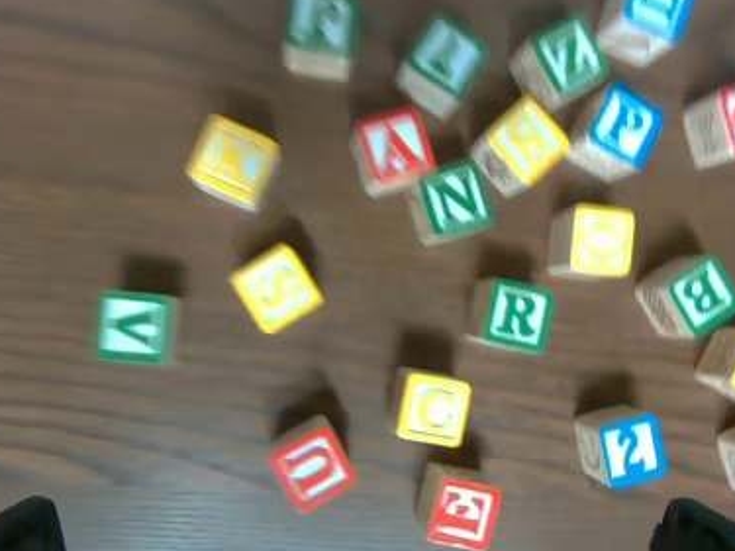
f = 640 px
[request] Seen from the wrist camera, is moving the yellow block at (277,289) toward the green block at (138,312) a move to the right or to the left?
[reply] left
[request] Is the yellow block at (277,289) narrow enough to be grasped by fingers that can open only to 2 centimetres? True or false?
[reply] false
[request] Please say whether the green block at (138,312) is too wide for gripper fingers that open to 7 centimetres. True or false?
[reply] false
